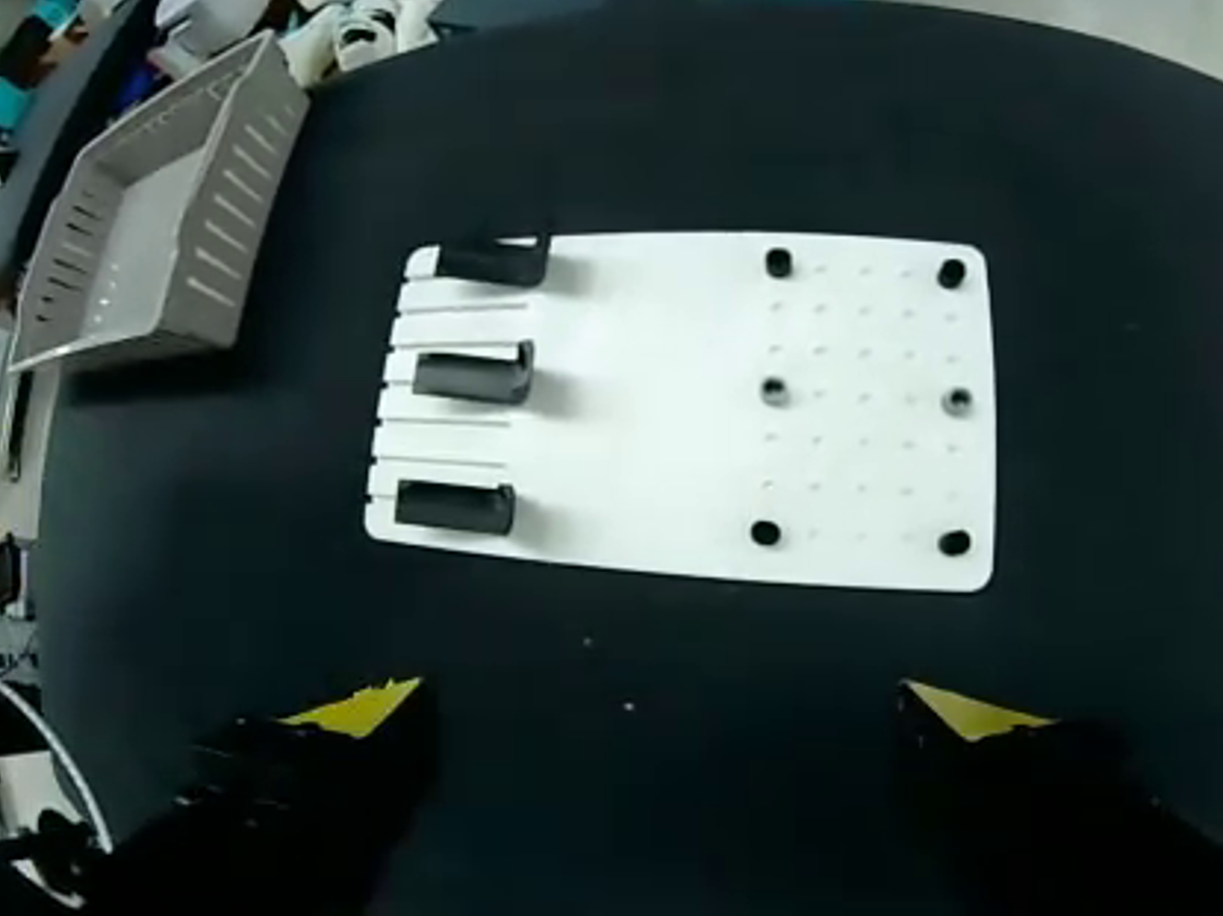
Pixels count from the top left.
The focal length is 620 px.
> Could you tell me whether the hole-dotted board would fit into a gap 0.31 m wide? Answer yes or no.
Yes
